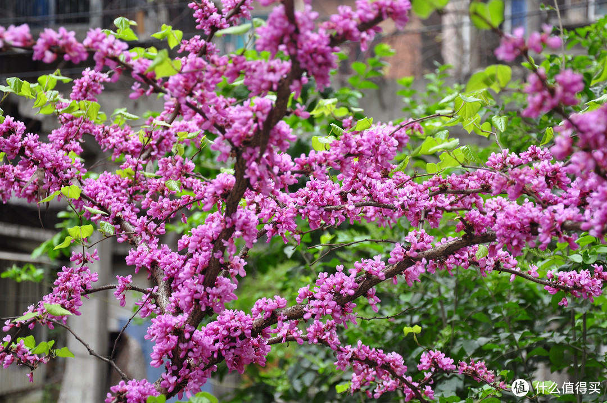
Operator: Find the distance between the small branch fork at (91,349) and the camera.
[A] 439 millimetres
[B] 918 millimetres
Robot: [B]
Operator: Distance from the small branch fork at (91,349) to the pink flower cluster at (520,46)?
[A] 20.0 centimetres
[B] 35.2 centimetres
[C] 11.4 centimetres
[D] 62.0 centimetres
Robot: [D]
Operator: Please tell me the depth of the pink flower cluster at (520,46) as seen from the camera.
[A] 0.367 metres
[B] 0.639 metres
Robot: [B]
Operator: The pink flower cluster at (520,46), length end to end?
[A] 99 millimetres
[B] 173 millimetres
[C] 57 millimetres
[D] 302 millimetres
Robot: [C]
